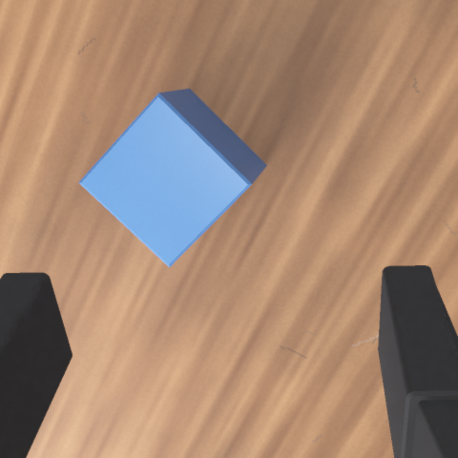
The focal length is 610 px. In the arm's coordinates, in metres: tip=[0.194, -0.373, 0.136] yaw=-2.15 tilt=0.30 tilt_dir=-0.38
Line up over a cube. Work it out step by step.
Cube: pixel (173, 173)
Where the gripper would land: (267, 222)
Offset right in the picture ≈ -0.020 m
Offset up in the picture ≈ 0.022 m
Picture right, in the arm's axes = (cos(yaw), sin(yaw)) = (cos(-2.15), sin(-2.15)) = (-0.547, -0.837)
Picture up, in the arm's axes = (-sin(yaw), cos(yaw)) = (0.837, -0.547)
Move = offset right * picture right + offset up * picture up = -0.020 * (-0.547, -0.837) + 0.022 * (0.837, -0.547) = (0.029, 0.005) m
Target = tip + move = (0.194, -0.373) + (0.029, 0.005) = (0.223, -0.368) m
Length of the move = sqrt(0.029^2 + 0.005^2) = 0.029 m
Lined up to begin with (within 0.02 m)? 0.029 >= 0.02, so no
